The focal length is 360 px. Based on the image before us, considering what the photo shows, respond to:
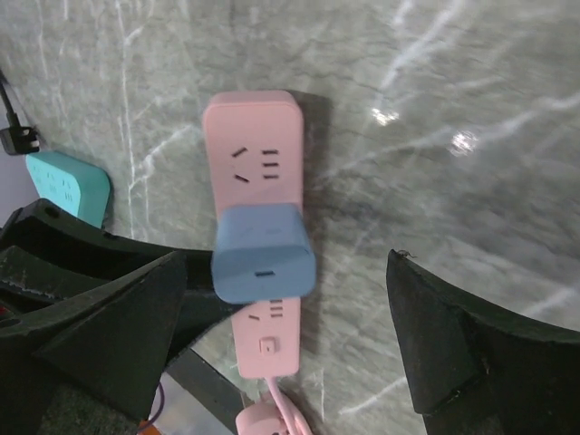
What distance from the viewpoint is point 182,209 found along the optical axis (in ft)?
0.994

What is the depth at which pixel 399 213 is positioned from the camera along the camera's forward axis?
17.0 cm

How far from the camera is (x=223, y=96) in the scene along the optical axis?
160 mm

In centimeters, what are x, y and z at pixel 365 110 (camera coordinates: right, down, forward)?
(3.0, -4.7, 15.8)

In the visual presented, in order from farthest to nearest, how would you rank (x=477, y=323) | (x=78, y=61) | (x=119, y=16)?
(x=78, y=61), (x=119, y=16), (x=477, y=323)

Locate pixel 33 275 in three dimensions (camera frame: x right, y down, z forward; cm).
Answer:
(-11.5, 2.6, 15.4)

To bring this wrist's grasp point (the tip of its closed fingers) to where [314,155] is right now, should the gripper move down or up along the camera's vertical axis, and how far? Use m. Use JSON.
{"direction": "up", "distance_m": 0.050}

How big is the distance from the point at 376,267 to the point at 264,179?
78mm

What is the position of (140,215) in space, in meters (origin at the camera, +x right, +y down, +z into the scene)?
(-0.160, 0.000, 0.363)

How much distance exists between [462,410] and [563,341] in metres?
0.034

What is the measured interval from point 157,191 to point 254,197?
0.176 m

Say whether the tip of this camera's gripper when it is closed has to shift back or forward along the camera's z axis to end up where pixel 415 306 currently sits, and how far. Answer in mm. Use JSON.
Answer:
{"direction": "back", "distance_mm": 39}

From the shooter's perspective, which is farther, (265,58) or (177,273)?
(265,58)

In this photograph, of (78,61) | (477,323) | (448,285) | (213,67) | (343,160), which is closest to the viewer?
(477,323)

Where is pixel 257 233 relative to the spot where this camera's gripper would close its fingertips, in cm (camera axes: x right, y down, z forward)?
(-1.2, -1.1, 0.6)

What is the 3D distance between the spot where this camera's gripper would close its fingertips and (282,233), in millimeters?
12

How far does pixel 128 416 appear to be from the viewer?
0.100 meters

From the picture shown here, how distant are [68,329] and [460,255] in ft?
0.489

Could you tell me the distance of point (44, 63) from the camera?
1.143 feet

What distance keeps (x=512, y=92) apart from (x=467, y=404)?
0.101 meters

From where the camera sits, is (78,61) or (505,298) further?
(78,61)

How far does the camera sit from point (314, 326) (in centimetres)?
25.7

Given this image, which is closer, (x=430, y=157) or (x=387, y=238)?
(x=430, y=157)

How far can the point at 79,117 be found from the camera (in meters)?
0.353

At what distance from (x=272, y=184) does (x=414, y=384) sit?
0.343 feet

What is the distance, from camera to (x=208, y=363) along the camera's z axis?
1.436 feet

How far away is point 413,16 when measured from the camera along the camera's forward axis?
0.130 m
